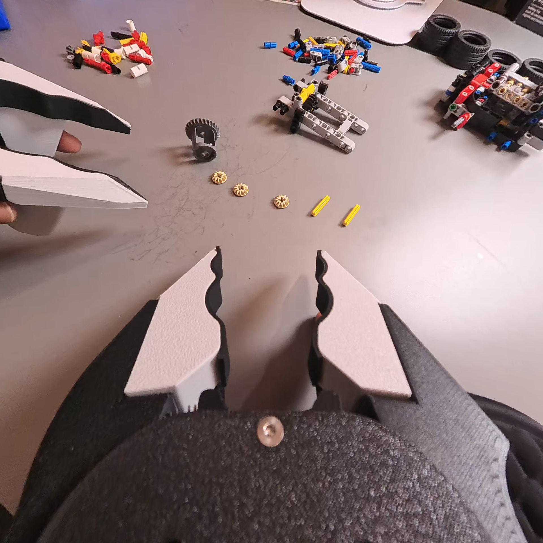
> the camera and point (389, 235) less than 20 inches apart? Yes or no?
Yes
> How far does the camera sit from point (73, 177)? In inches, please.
Roughly 5 inches.
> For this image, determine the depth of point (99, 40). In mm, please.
I'd estimate 264 millimeters.
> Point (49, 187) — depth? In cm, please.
I'd estimate 12 centimeters.
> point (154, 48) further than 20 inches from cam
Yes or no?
No
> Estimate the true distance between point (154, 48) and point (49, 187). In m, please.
I get 0.27 meters.
